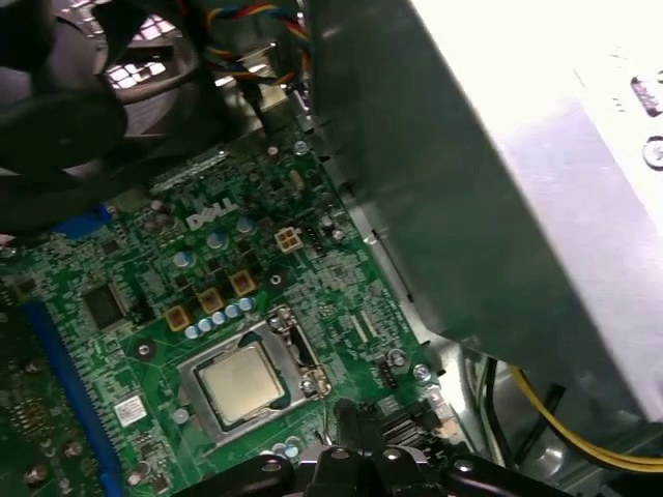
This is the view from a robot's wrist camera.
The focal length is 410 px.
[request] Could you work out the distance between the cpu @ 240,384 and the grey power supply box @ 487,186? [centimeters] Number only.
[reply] 15.9
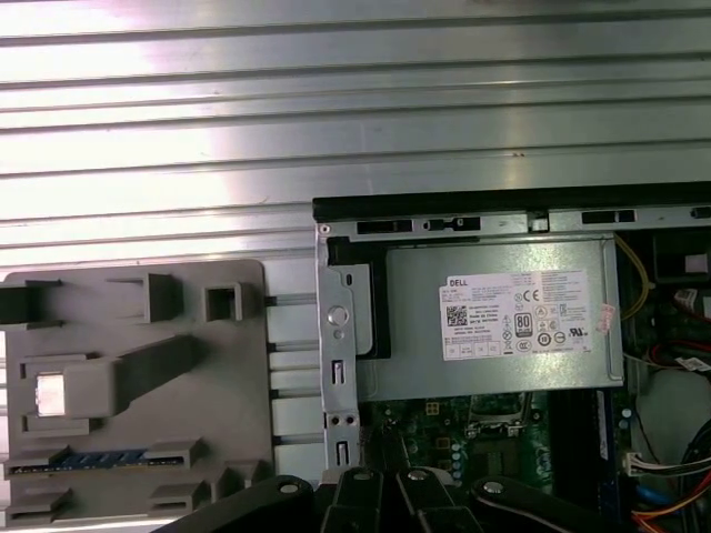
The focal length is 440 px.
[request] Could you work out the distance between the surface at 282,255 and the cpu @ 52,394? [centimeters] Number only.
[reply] 21.8
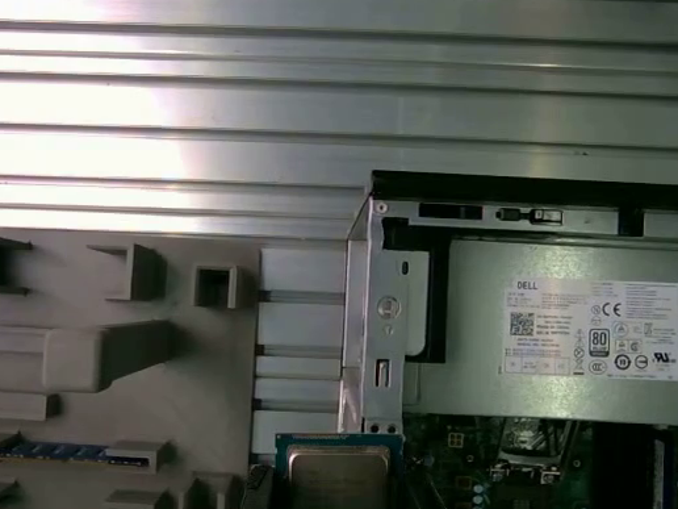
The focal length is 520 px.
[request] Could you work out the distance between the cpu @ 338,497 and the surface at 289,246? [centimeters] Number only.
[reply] 25.8
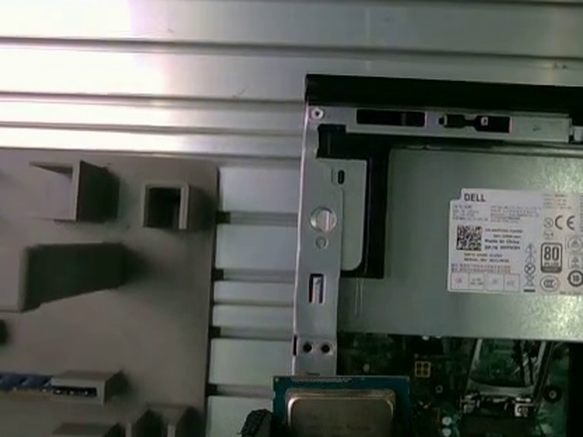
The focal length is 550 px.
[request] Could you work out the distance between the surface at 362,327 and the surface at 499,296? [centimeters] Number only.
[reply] 5.7
